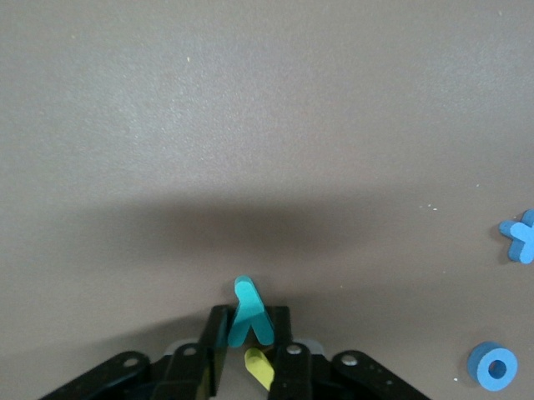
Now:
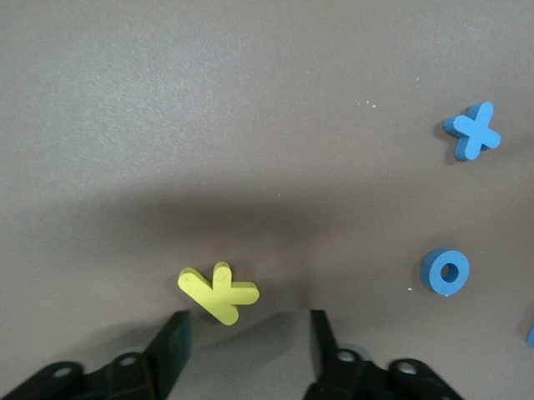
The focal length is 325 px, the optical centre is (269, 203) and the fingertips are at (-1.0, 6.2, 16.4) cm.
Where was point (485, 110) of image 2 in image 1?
out of view
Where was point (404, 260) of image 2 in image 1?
[451, 351]
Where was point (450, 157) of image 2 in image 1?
[504, 257]
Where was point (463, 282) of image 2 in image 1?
[510, 380]
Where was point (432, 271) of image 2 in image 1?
[480, 366]
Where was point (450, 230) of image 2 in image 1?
[499, 326]
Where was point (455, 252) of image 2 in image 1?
[503, 350]
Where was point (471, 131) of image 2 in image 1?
[526, 237]
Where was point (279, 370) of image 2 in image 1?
out of view
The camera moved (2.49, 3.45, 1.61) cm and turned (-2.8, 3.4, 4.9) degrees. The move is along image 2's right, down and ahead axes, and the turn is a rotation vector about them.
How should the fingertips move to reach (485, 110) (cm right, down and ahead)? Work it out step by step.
In image 1: out of view, so can't triangulate
Depth ≈ 16.2 cm
Right of the camera = (x − centre x) × depth / focal length = (485 − 269) × 16.2 / 325 = 10.8 cm
Down from the camera = (y − centre y) × depth / focal length = (110 − 203) × 16.2 / 325 = -4.6 cm
Offset = (right, down, depth) − fingertips = (10.8, -4.6, 16.2) − (-1.0, 6.2, 16.4) = (11.8, -10.8, -0.2) cm
Would the fingertips close on that exact spot? no
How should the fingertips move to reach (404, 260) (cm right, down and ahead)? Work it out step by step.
In image 1: (451, 351)
Lens distortion: small
Corrected for the turn = (451, 351) rotated by (2.8, -3.4, -4.9) degrees = (434, 314)
Disparity in y = 314 − 260 = 54 px
Pixels from centre = 314 − 203 = 111 px
Depth = (focal length × move down − pixels from centre × move ahead) / disparity = (325 × 3.45 − 111 × 1.61) / 54 = (1121.25 − 178.71) / 54 = 942.54 / 54 = 17.5 cm
Right of the camera = (x − centre x) × depth / focal length = (404 − 269) × 17.5 / 325 = 7.3 cm
Down from the camera = (y − centre y) × depth / focal length = (260 − 203) × 17.5 / 325 = 3.1 cm
Offset = (right, down, depth) − fingertips = (7.3, 3.1, 17.5) − (-1.0, 6.2, 16.4) = (8.3, -3.1, 1.1) cm
Would the fingertips close on that exact spot? no
